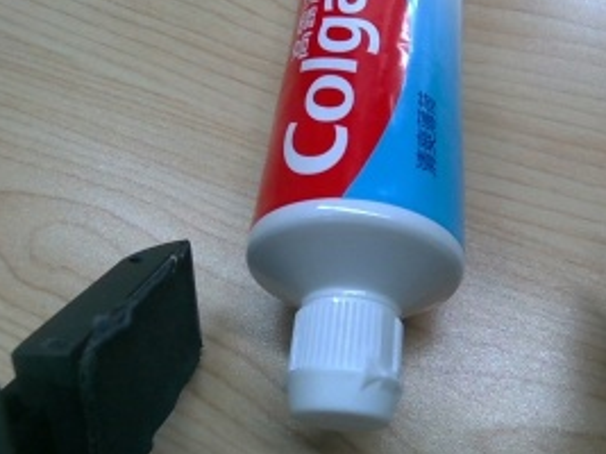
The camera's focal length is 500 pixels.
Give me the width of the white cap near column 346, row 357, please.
approximately 17 millimetres
